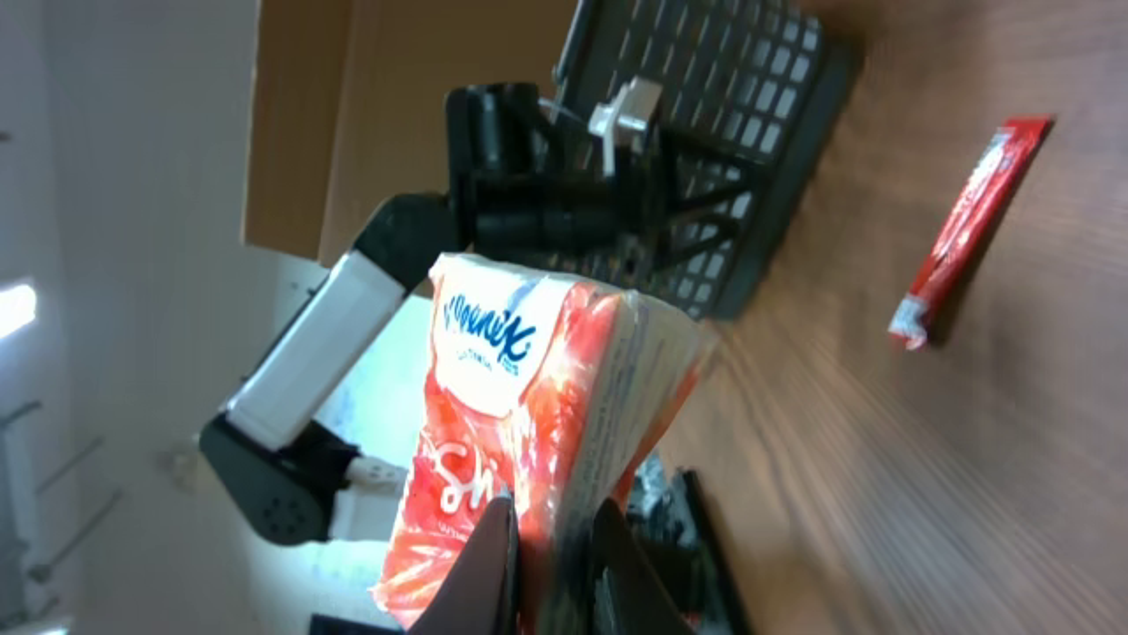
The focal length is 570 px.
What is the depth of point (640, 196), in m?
0.385
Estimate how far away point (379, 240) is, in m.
0.414
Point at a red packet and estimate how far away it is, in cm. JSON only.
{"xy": [1016, 140], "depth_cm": 34.3}
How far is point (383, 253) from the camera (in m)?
0.416
